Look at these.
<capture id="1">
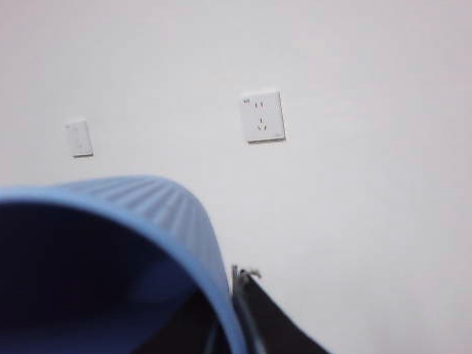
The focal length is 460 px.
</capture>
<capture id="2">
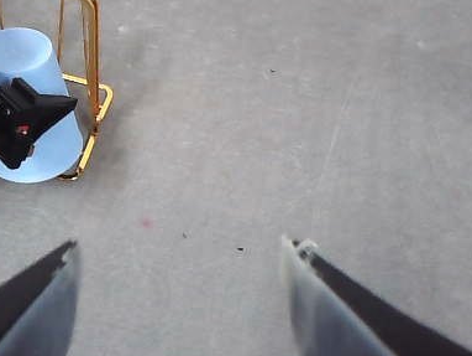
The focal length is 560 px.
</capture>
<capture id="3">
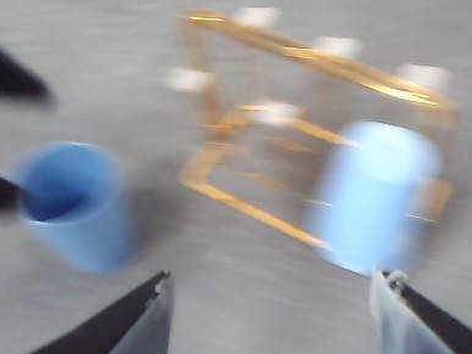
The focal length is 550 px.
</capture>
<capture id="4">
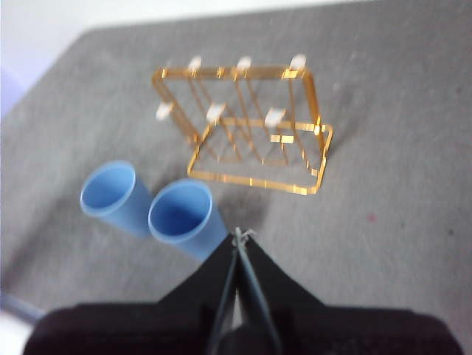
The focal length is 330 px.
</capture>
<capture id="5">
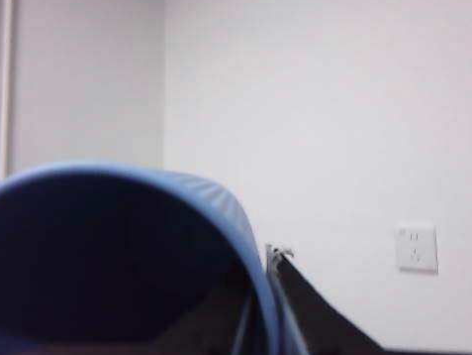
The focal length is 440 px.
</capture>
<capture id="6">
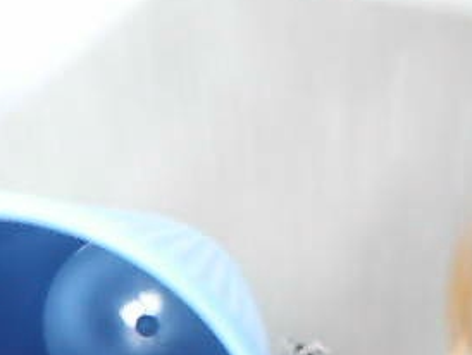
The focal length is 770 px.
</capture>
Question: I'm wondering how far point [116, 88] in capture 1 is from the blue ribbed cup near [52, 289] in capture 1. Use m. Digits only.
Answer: 0.896

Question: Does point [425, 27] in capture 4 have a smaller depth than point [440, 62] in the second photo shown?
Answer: yes

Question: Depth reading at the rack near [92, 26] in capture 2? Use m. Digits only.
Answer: 0.430

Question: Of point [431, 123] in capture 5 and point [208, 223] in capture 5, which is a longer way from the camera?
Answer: point [431, 123] in capture 5

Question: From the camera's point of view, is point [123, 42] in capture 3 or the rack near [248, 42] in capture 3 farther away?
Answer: point [123, 42] in capture 3

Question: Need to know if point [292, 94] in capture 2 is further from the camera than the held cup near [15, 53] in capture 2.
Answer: yes

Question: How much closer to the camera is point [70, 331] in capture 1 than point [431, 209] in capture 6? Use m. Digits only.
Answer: 0.408

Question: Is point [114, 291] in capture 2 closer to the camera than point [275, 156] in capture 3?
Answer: yes

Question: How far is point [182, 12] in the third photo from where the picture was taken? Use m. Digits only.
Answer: 0.737

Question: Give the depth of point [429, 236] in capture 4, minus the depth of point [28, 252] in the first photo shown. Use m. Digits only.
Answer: 0.246

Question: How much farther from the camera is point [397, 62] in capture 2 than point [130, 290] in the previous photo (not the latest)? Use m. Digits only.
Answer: 0.528

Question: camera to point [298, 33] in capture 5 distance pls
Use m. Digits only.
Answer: 1.109

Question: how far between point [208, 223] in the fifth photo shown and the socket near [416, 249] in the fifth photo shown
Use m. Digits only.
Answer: 0.851

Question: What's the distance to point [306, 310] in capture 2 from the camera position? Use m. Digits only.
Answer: 0.119

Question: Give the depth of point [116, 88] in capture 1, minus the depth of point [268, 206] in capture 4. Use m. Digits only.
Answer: 0.522

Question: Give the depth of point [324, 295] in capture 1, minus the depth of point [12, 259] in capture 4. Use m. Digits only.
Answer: 0.345

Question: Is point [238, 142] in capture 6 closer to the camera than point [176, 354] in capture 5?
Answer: no

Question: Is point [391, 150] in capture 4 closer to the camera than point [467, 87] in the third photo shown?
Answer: yes

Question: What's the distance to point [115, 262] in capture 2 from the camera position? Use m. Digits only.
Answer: 0.478

